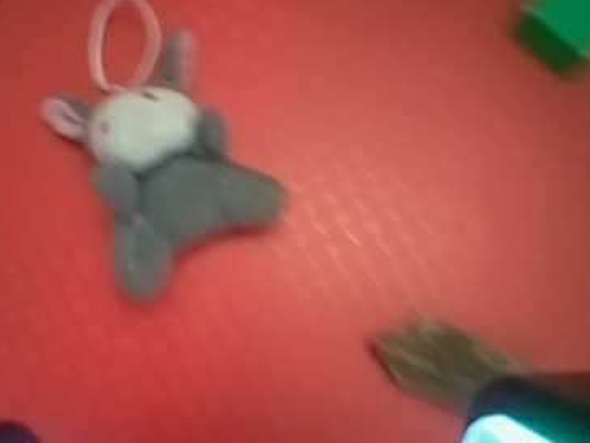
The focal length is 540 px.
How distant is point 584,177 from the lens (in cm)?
20.8

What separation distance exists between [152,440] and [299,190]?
0.342 feet

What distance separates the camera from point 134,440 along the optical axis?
182 mm

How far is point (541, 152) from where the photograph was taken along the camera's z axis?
20.8cm

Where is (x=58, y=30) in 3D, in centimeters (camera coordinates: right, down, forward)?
(-9.1, -7.4, 20.6)

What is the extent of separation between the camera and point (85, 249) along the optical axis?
0.192m

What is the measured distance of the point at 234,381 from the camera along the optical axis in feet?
0.615

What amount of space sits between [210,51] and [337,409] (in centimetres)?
14.1

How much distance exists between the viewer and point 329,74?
209 mm

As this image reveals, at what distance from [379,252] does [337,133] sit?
0.047 meters

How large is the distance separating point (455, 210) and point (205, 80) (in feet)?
0.344

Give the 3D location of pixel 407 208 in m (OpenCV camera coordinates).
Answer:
(0.042, -0.005, 0.202)

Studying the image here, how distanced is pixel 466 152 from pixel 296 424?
118 mm

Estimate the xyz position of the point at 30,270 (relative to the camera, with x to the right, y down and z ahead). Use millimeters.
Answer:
(-96, 17, 190)

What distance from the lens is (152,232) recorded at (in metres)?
0.187

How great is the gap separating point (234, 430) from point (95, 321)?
0.063 meters

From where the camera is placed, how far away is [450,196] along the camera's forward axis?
8.01 inches

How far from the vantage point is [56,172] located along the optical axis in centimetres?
19.6
